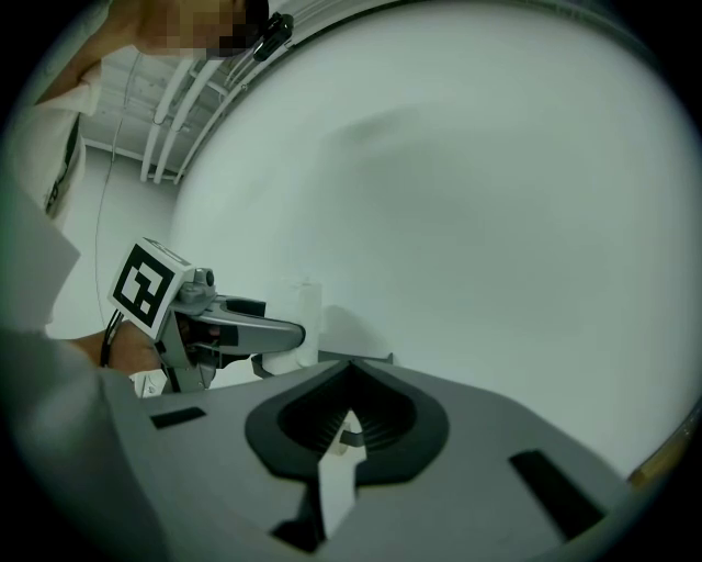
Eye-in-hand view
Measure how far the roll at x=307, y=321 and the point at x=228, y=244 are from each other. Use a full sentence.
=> Between the roll at x=307, y=321 and the point at x=228, y=244, the distance is 41.8 centimetres.
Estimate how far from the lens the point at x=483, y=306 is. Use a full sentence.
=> The distance from the camera to the point at x=483, y=306 is 15.9 centimetres.
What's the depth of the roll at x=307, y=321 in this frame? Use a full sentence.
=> From the lens, the roll at x=307, y=321 is about 15.7 centimetres away.
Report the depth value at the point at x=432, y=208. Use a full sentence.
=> Looking through the camera, the point at x=432, y=208 is about 19.0 centimetres away.
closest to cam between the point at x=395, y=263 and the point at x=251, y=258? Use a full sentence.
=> The nearer to the camera, of the point at x=395, y=263 and the point at x=251, y=258, is the point at x=395, y=263.
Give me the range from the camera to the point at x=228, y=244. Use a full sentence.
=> The point at x=228, y=244 lies at roughly 40.4 centimetres from the camera.
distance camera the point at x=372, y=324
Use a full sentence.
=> The camera sees the point at x=372, y=324 at a depth of 21.4 centimetres.
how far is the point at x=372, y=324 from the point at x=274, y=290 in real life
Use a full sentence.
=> The Euclidean distance from the point at x=274, y=290 to the point at x=372, y=324 measures 12.9 centimetres.
